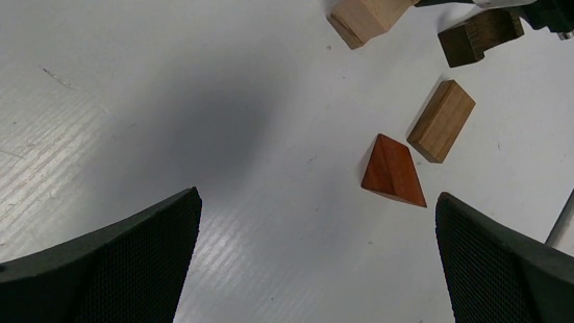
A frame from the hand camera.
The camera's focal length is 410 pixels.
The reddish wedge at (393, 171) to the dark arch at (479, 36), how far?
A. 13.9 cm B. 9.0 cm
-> A
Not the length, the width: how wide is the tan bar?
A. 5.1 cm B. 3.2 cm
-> B
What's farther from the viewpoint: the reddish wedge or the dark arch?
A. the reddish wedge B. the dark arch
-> B
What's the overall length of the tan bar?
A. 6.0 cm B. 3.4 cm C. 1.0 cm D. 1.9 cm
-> A
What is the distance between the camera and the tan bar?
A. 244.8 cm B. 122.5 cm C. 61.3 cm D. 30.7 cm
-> D
